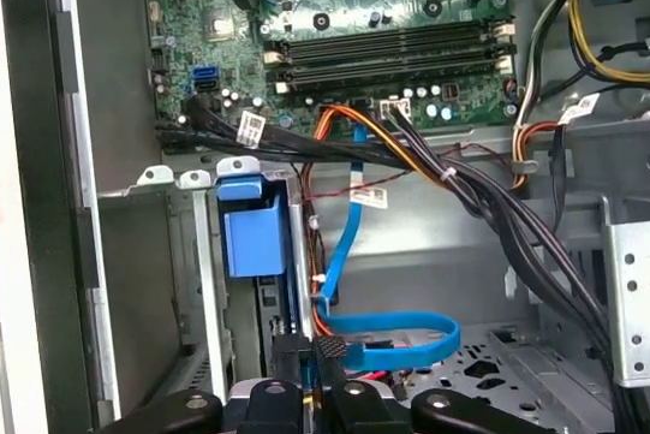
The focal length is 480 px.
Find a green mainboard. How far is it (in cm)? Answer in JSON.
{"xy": [202, 29], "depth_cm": 33.3}
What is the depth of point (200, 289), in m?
0.35
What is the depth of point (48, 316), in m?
0.18
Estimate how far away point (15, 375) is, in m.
0.37
